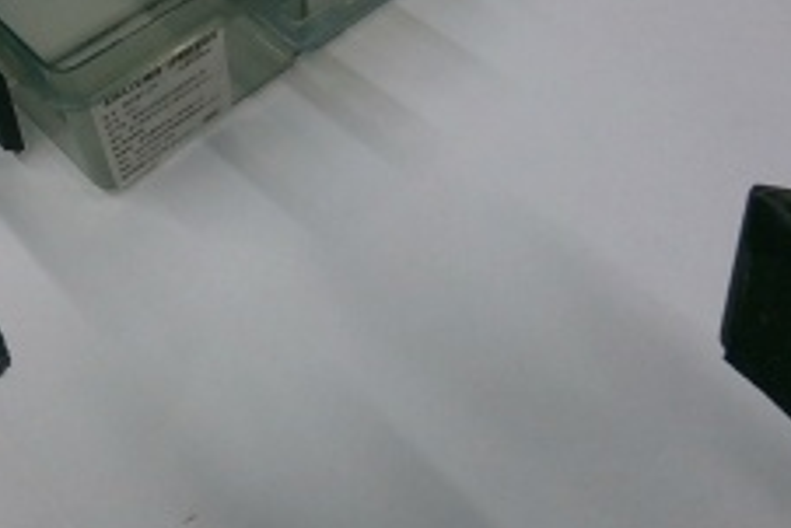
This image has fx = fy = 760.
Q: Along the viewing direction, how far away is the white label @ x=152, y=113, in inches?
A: 6.6 in
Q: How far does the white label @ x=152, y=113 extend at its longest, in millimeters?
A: 33 mm
